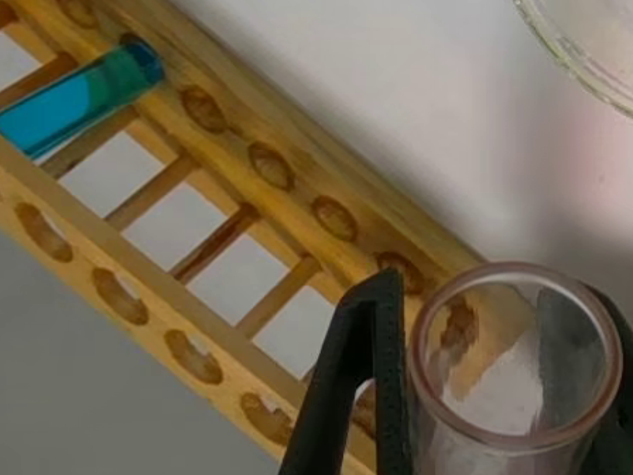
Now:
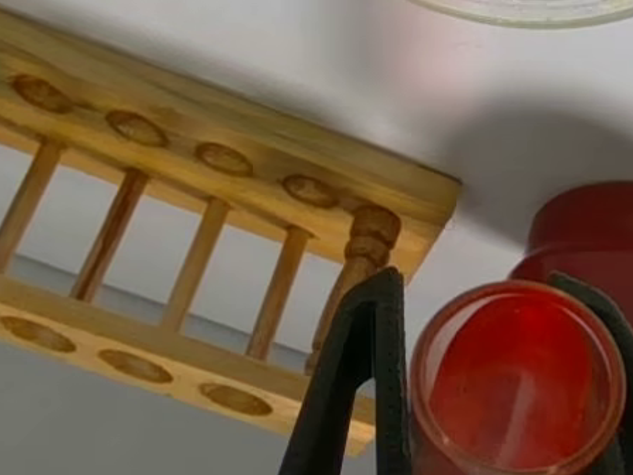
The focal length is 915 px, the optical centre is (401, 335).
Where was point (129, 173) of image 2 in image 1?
[243, 207]
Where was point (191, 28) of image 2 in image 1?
[357, 92]
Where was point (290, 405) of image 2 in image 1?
hidden
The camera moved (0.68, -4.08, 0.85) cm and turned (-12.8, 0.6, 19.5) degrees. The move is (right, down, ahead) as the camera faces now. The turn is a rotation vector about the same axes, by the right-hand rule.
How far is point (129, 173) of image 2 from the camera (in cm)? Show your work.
Match in image 1: (243, 207)
Lens distortion: small
With the camera's turn undone = (243, 207) rotated by (12.8, -0.6, -19.5) degrees = (154, 59)
Shift in y = 59 - 173 = -114 px
Pixels from centre = 59 - 335 = -276 px
Depth = (focal length · move down - pixels from centre · move ahead) / shift = (915 · (-4.08) - (-276) · 0.85) / (-114) = (-3733.2 - (-234.6)) / (-114) = -3498.6 / (-114) = 30.7 cm
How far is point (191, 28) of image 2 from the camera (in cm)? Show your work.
Match in image 1: (357, 92)
Lens distortion: small
With the camera's turn undone = (357, 92) rotated by (12.8, -0.6, -19.5) degrees = (221, -107)
Shift in y = -107 - 28 = -135 px
Pixels from centre = -107 - 335 = -442 px
Depth = (focal length · move down - pixels from centre · move ahead) / shift = (915 · (-4.08) - (-442) · 0.85) / (-135) = (-3733.2 - (-375.7)) / (-135) = -3357.5 / (-135) = 24.9 cm
